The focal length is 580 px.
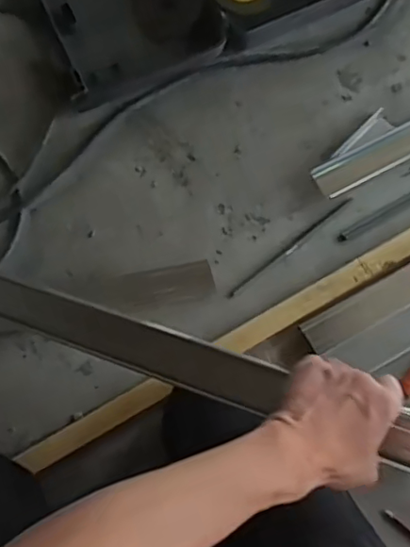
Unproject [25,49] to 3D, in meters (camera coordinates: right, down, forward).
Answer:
(-0.269, -0.336, 0.857)

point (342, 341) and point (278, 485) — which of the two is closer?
point (278, 485)

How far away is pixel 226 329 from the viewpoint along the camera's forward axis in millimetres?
777

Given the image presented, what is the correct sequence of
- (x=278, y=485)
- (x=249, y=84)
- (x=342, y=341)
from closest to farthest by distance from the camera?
1. (x=278, y=485)
2. (x=342, y=341)
3. (x=249, y=84)

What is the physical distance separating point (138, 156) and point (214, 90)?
0.508ft

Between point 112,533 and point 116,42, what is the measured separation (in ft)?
2.356

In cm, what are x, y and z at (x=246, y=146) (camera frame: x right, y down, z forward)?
(5.9, -18.6, 85.7)

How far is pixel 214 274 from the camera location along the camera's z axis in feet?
2.671

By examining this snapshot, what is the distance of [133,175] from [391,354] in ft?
1.411

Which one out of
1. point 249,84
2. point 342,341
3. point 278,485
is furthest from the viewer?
point 249,84

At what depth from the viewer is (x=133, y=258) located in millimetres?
806

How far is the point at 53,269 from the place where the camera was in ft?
2.580

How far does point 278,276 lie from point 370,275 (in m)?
0.124

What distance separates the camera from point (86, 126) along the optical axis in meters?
0.851

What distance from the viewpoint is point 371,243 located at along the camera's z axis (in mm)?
827

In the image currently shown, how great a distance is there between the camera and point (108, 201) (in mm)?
826

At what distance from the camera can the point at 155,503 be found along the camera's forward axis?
15.28 inches

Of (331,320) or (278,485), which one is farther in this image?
(331,320)

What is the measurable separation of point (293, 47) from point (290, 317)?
1.444 feet

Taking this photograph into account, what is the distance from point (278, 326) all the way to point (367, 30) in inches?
19.16

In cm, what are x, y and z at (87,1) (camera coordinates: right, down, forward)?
(-18.0, -41.4, 87.4)

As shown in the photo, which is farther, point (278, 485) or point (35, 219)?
point (35, 219)

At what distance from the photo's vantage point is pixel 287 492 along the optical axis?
0.432 m
